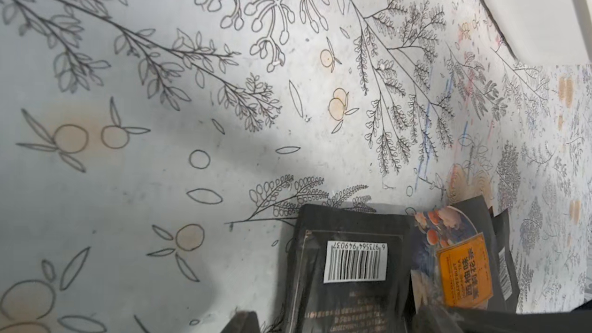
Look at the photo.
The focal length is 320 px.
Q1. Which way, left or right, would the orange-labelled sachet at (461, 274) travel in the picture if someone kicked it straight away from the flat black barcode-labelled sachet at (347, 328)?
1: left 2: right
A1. 2: right

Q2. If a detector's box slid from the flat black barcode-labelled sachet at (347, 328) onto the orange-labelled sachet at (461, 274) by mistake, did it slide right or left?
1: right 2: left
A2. 1: right

